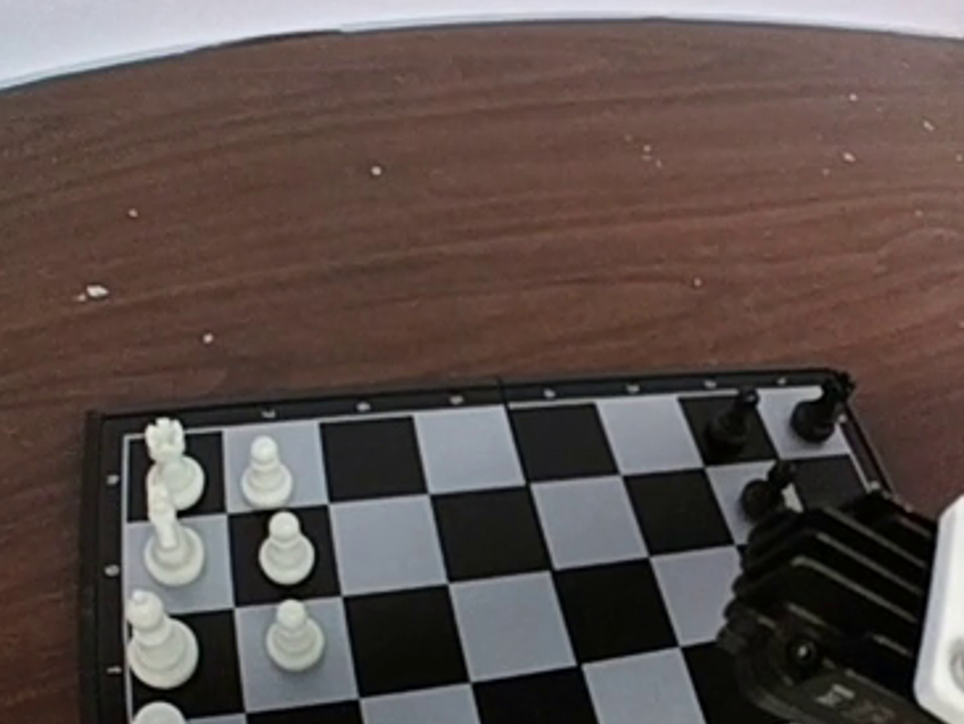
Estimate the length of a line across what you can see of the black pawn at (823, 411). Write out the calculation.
True size ≈ 2.7 cm
Edges: (800, 435), (851, 384)
Size in pixels = √((851 − 800)² + (435 − 384)²) = 72 px
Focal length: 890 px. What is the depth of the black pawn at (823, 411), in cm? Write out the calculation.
Distance from the camera = focal length × true size ÷ size in pixels = 890 × 2.7 ÷ 72 = 33.4 cm
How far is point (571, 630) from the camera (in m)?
0.259
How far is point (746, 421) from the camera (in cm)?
31.2
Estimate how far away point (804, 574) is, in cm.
12.5
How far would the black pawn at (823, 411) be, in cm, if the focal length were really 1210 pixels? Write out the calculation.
Distance from the camera = focal length × true size ÷ size in pixels = 1210 × 2.7 ÷ 72 = 45.4 cm
